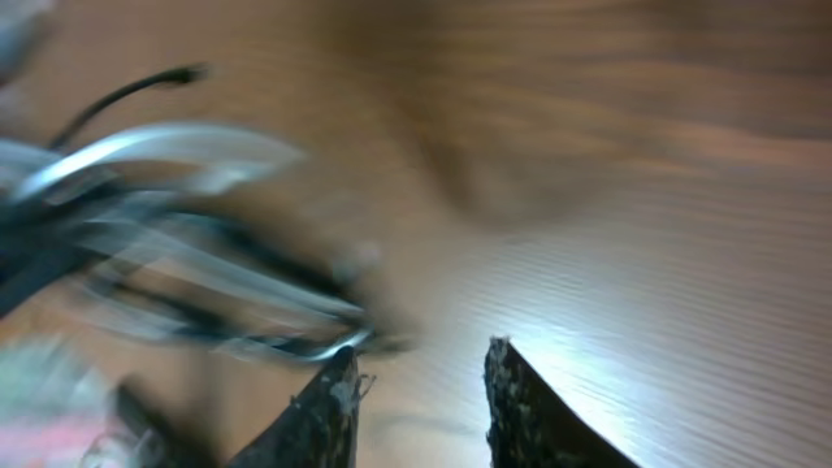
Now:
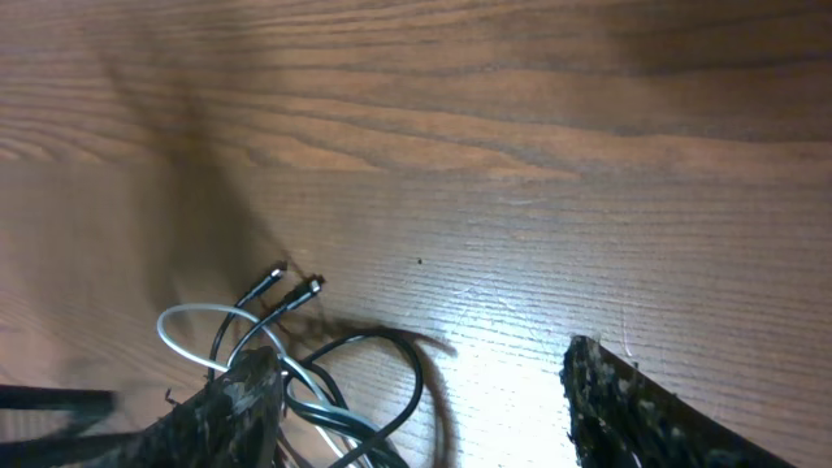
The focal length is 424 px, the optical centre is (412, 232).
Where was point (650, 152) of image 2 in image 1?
[814, 159]
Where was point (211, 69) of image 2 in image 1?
[354, 37]
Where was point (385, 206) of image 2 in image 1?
[503, 182]
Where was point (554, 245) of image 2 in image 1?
[678, 243]
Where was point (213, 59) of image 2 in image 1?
[357, 27]
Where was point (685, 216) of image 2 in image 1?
out of view
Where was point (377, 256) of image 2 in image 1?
[487, 230]
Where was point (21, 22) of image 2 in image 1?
out of view
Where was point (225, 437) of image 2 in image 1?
on the gripper
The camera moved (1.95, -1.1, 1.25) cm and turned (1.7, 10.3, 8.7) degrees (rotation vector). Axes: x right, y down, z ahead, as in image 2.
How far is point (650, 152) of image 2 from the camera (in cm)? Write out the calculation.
In image 1: (814, 159)
Lens distortion: small
With the camera's turn undone = (814, 159) rotated by (-1.7, -10.3, -8.7) degrees = (676, 134)
Shift in x = 676 - 650 = 26 px
Pixels from centre = 676 - 412 = 264 px
Depth = (focal length * move right - pixels from centre * move ahead) / shift = (424 * 1.95 - 264 * 1.25) / 26 = (826.8 - 330) / 26 = 496.8 / 26 = 19.1 cm
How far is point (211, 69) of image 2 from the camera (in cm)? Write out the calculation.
In image 1: (354, 37)
Lens distortion: small
With the camera's turn undone = (354, 37) rotated by (-1.7, -10.3, -8.7) degrees = (246, 60)
Shift in x = 246 - 211 = 35 px
Pixels from centre = 246 - 412 = -166 px
Depth = (focal length * move right - pixels from centre * move ahead) / shift = (424 * 1.95 - (-166) * 1.25) / 35 = (826.8 - (-207.5)) / 35 = 1034.3 / 35 = 29.6 cm
